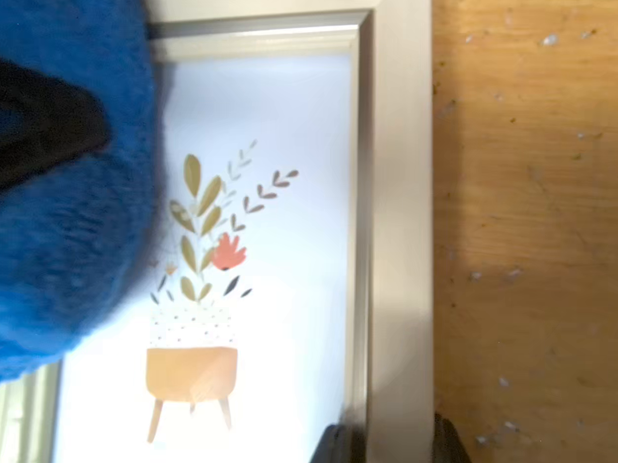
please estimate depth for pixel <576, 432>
Roughly 8.3 centimeters

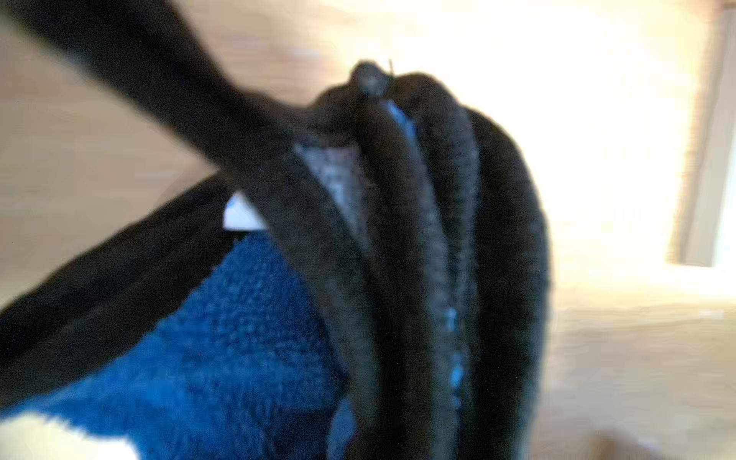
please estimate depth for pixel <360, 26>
Roughly 11.7 centimeters

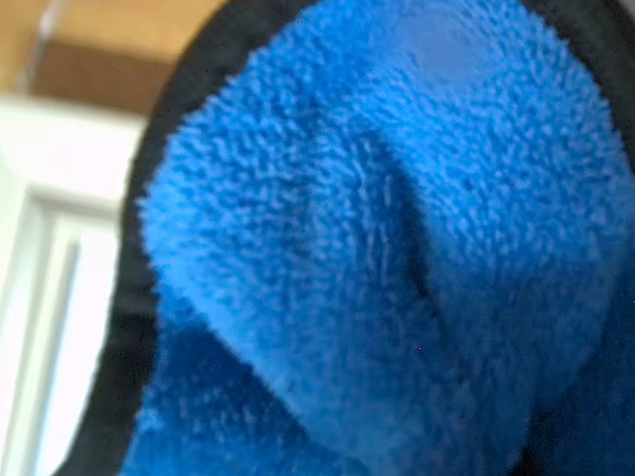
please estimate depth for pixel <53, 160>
Roughly 12.8 centimeters

